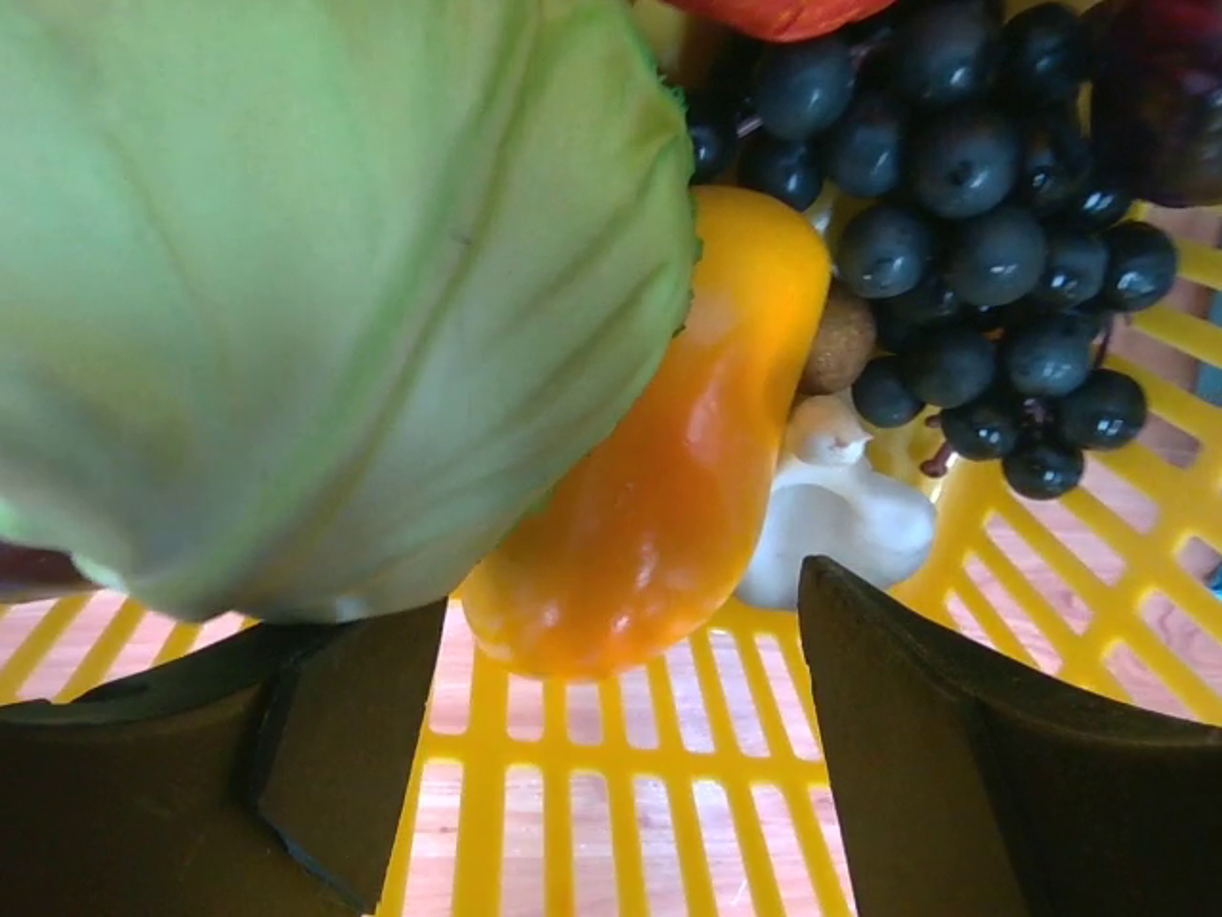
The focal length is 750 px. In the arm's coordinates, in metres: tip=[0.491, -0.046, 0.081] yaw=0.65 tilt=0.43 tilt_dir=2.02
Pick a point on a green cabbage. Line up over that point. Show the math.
Green cabbage: pixel (346, 258)
Going straight down, the gripper lands at: (618, 558)
Error right in the picture ≈ -0.028 m
Error up in the picture ≈ 0.070 m
Picture right, in the arm's axes = (cos(yaw), sin(yaw)) = (cos(0.65), sin(0.65)) = (0.796, 0.605)
Picture up, in the arm's axes = (-sin(yaw), cos(yaw)) = (-0.605, 0.796)
Move = error right × picture right + error up × picture up = -0.028 × (0.796, 0.605) + 0.070 × (-0.605, 0.796) = (-0.065, 0.039) m
Target = tip + move = (0.491, -0.046) + (-0.065, 0.039) = (0.426, -0.007) m
Distance to move = √((-0.065)² + 0.039²) = 0.076 m
Lined up to begin with (within 0.02 m)? 0.076 ≥ 0.02, so no
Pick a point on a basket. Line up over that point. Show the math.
Basket: pixel (659, 788)
Going straight down, the gripper lands at: (618, 558)
Error right in the picture ≈ 0.010 m
Error up in the picture ≈ -0.066 m
Picture right, in the arm's axes = (cos(yaw), sin(yaw)) = (cos(0.65), sin(0.65)) = (0.796, 0.605)
Picture up, in the arm's axes = (-sin(yaw), cos(yaw)) = (-0.605, 0.796)
Move = error right × picture right + error up × picture up = 0.010 × (0.796, 0.605) + (-0.066) × (-0.605, 0.796) = (0.048, -0.046) m
Target = tip + move = (0.491, -0.046) + (0.048, -0.046) = (0.539, -0.092) m
Distance to move = √(0.048² + (-0.046)²) = 0.066 m
Lined up to begin with (within 0.02 m)? 0.066 ≥ 0.02, so no
